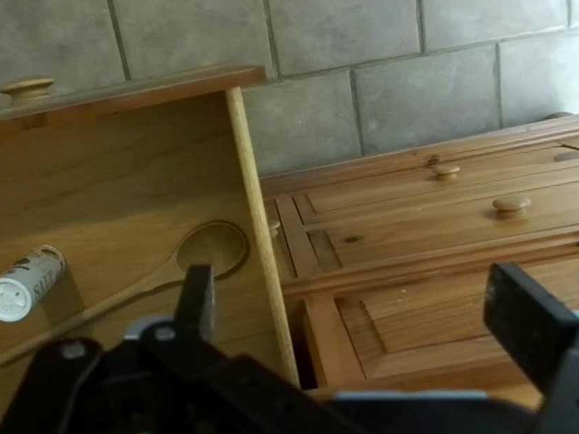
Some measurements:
(1) Can you see whether the surface at (398, 267) or the surface at (102, 248) is farther from the camera? Use a full sentence.
Solution: Of the two, the surface at (398, 267) and the surface at (102, 248), the farther is the surface at (398, 267).
(2) I need to know: is the surface at (269, 290) over 20 cm from the camera?
Solution: Yes
(3) What's the z-distance of the surface at (47, 146) from the camera? Use a full sentence.
Solution: In this image, the depth of the surface at (47, 146) is roughly 47.6 cm.
(4) So is the surface at (382, 151) further from the camera than 200 cm, would you say?
Solution: No
(5) camera to the surface at (497, 68) distance pls
Use a full sentence.
Solution: The image puts the surface at (497, 68) at a depth of 113.1 cm.
(6) What's the length of the vector from the surface at (47, 146) to the surface at (117, 269)? Reply in plain English.
Solution: Straight-line distance, the surface at (47, 146) to the surface at (117, 269): 14.1 cm.
(7) Could you work out the distance between the surface at (102, 248) and the surface at (269, 290)? Use a full sentence.
Solution: In the real scene, the surface at (102, 248) and the surface at (269, 290) are separated by 20.2 cm, point to point.
